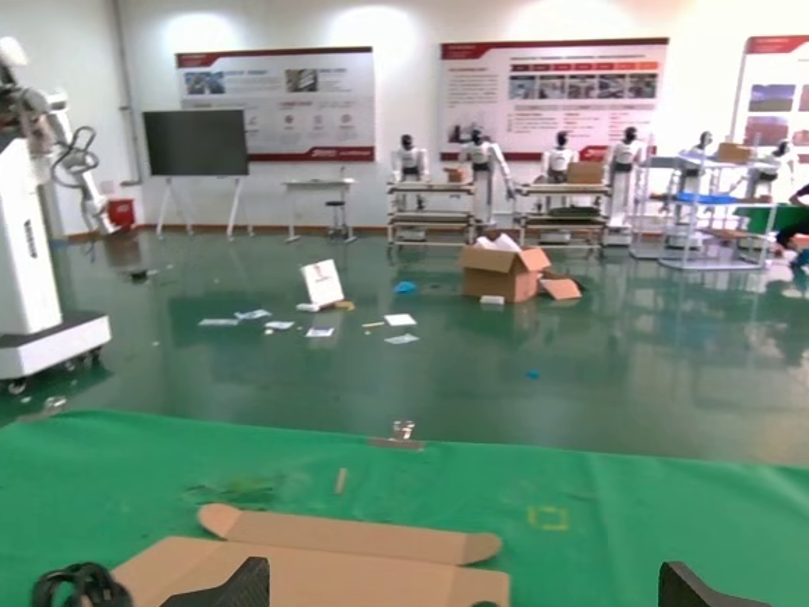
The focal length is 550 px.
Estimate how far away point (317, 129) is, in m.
6.83
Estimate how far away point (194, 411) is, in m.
2.58
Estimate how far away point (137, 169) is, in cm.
702.1
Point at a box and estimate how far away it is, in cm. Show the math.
Position in the image: (492, 272)
Endpoints: (464, 274), (536, 275)
Size in the image = sqrt((536 - 464)^2 + (275 - 274)^2) = 72 px
Real size ≈ 57.3 cm
Depth = focal length * real size / size in the image = 550 * 57.3 / 72 = 437.7 cm
